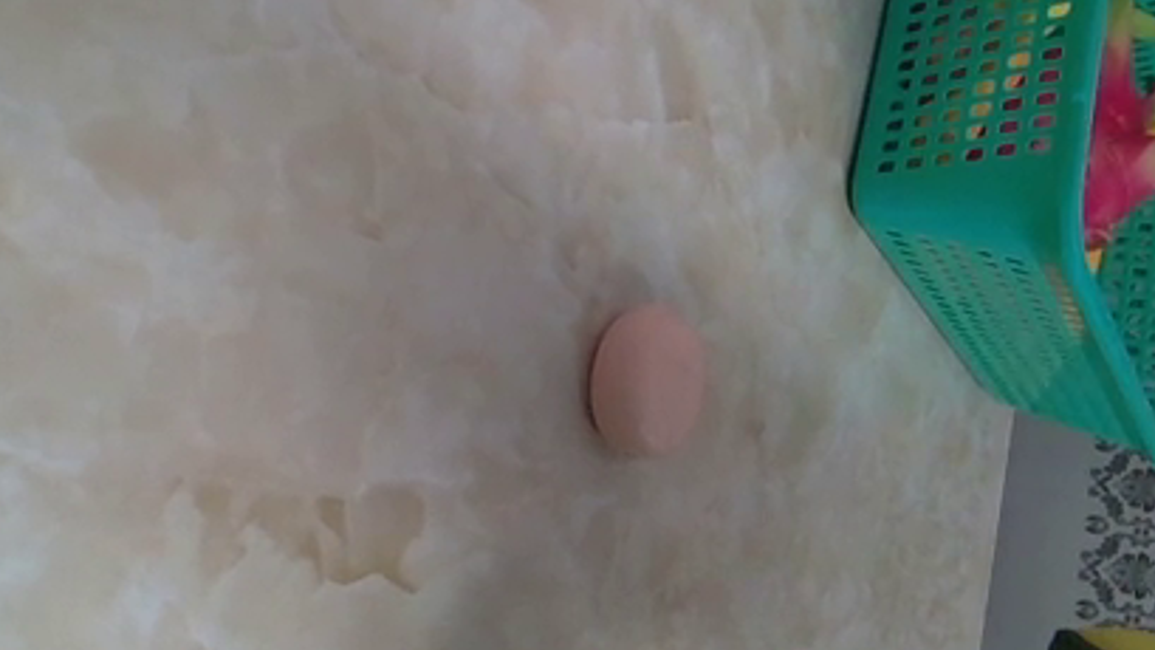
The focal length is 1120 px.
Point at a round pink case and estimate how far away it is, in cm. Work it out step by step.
Location: (645, 380)
Opposite edges: (646, 303), (646, 456)
Span in pixels = 456 − 303 = 153 px
Real span ≈ 4.9 cm
Distance from the camera = focal length × real span / span in pixels = 1120 × 4.9 / 153 = 35.9 cm
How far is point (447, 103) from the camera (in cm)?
29.9
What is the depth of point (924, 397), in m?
0.610
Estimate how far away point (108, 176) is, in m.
0.222
